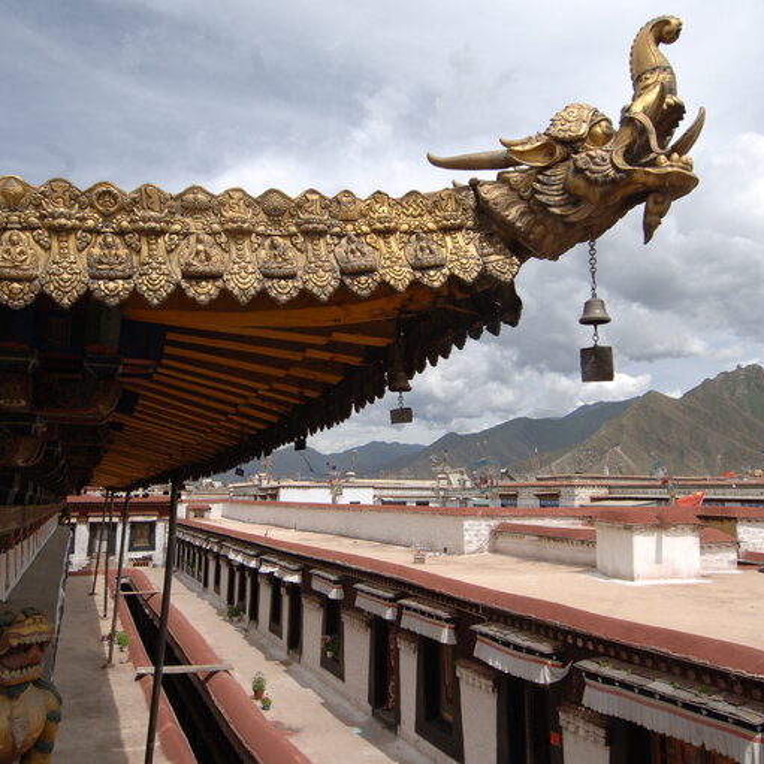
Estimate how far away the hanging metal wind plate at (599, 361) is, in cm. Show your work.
Endpoints: (597, 345), (597, 382)
True size ≈ 17.7 cm
Size in pixels = 382 - 345 = 37 px
Focal length ≈ 700 px
Depth = focal length × true size / size in pixels = 700 × 17.7 / 37 = 334.9 cm
